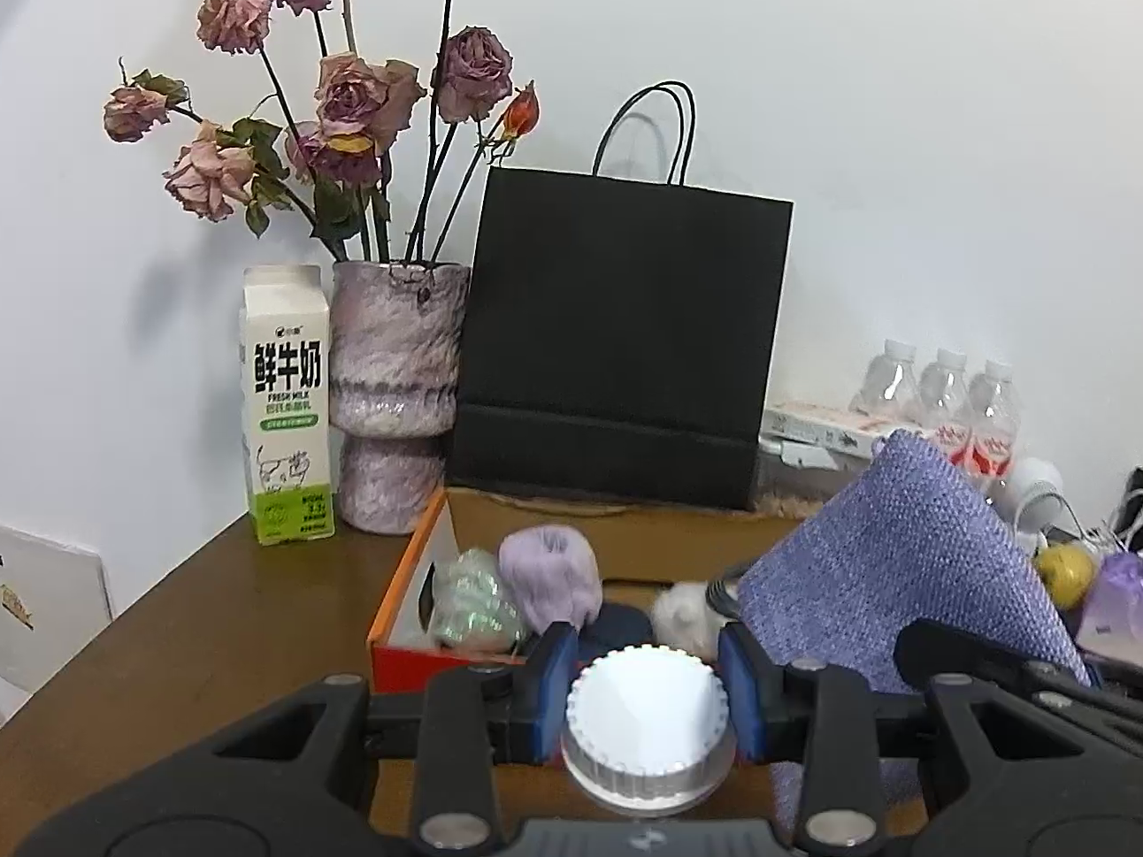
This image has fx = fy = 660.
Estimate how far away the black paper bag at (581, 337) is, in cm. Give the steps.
Physical span ≈ 25.2 cm
Edges: (464, 321), (769, 364)
Apparent span = √((769 - 464)² + (364 - 321)²) = 308 px
Distance from the camera = focal length × physical span / apparent span = 660 × 25.2 / 308 = 54.0 cm
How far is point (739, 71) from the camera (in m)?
0.558
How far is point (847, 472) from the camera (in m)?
0.565
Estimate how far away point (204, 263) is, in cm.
58.5
